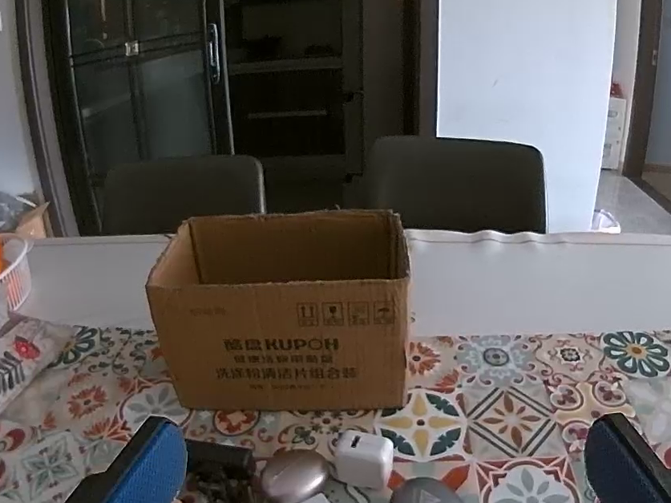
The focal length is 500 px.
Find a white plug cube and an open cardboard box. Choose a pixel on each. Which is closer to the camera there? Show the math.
White plug cube: pixel (365, 457), depth ≈ 37.6 cm
Open cardboard box: pixel (289, 345), depth ≈ 42.8 cm
Compare the depths: 37.6 < 42.8
Closer to the camera: white plug cube
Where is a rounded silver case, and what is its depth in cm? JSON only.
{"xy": [294, 479], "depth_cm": 37.2}
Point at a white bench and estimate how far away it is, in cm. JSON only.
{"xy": [577, 281], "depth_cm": 69.2}
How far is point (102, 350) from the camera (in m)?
0.55
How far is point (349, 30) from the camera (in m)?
1.60
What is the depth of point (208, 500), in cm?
37.7
